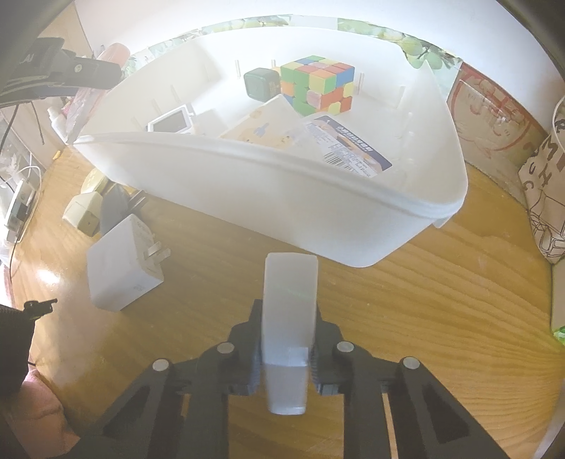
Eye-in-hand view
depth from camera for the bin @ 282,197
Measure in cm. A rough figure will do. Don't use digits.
nine centimetres
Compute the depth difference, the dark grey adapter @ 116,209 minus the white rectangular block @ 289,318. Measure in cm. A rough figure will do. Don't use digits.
six centimetres
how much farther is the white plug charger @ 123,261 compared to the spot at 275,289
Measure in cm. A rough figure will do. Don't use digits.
three centimetres
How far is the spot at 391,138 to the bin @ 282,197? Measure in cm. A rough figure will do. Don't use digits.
seventeen centimetres
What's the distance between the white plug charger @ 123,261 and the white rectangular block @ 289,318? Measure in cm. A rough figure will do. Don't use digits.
twelve centimetres
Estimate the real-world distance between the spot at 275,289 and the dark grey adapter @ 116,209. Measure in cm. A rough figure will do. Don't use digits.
sixteen centimetres
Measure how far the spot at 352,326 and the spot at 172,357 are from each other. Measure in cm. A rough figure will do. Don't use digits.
twelve centimetres
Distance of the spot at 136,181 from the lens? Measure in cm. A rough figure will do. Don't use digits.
fifteen centimetres
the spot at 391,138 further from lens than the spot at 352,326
yes
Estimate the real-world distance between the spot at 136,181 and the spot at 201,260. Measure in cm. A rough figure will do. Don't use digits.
ten centimetres
